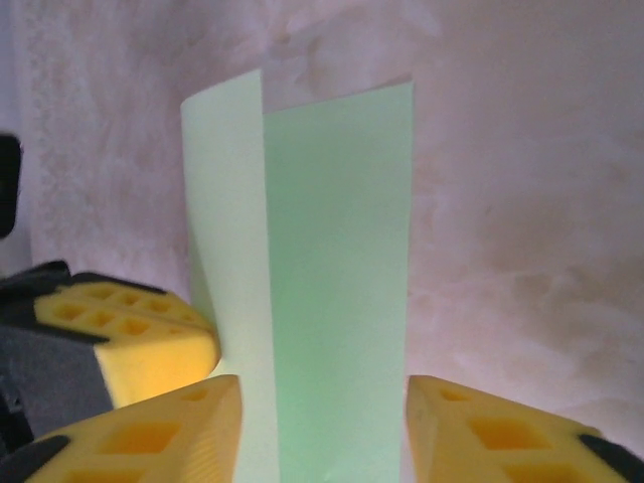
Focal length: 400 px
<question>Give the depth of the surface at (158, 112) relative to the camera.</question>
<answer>25.1 centimetres</answer>
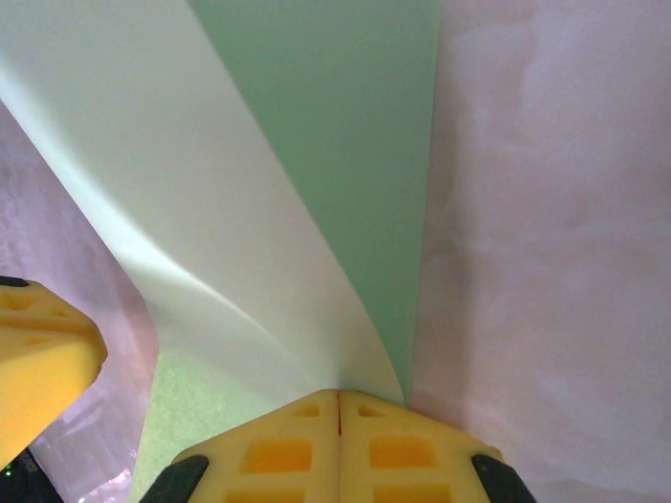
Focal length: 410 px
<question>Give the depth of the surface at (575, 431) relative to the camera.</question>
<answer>6.2 centimetres</answer>
